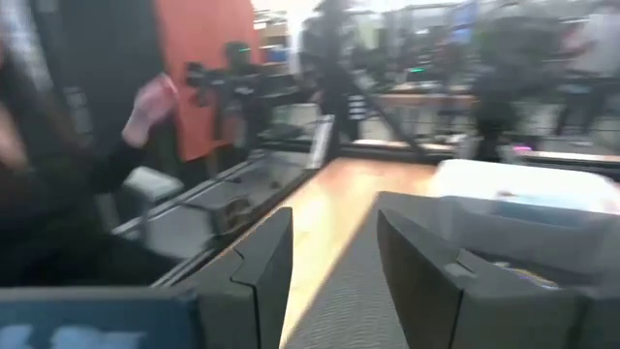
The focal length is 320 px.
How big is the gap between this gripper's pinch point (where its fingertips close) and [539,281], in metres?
0.314

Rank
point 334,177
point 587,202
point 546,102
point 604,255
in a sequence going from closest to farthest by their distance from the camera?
point 604,255
point 587,202
point 546,102
point 334,177

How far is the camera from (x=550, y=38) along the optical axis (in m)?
0.498

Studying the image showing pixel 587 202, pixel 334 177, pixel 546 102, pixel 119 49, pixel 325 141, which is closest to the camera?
pixel 587 202

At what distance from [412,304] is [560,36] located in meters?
0.616

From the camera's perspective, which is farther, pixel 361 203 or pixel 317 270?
pixel 361 203

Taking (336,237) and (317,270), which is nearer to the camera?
(317,270)

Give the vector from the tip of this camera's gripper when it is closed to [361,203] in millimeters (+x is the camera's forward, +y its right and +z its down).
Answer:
(452, 82, 31)

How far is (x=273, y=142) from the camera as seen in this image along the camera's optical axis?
2.986 ft

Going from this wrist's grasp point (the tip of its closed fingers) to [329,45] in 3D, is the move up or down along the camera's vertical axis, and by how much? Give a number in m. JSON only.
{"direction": "up", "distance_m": 0.330}

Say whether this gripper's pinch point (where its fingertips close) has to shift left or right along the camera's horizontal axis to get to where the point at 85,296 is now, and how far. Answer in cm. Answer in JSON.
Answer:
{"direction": "left", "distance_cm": 3.5}

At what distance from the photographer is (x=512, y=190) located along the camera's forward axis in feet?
1.545

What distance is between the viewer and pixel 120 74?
2.016 metres

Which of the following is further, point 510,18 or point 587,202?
point 510,18

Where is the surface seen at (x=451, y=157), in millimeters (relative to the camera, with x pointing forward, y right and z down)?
(716, 325, -41)

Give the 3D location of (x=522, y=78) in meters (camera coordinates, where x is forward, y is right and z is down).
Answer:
(0.490, 0.336, -0.153)

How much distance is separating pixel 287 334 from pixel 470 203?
0.259m

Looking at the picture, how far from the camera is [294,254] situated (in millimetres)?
418

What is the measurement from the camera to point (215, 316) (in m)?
0.035

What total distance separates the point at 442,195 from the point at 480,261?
346mm

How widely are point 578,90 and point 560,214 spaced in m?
0.274

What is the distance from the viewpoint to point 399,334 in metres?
0.287

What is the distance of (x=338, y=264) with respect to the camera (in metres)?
0.393

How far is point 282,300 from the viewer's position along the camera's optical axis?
0.081m

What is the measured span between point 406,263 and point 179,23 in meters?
2.767

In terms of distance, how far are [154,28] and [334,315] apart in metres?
2.498

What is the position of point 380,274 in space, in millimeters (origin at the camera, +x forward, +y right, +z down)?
(369, 83, 117)
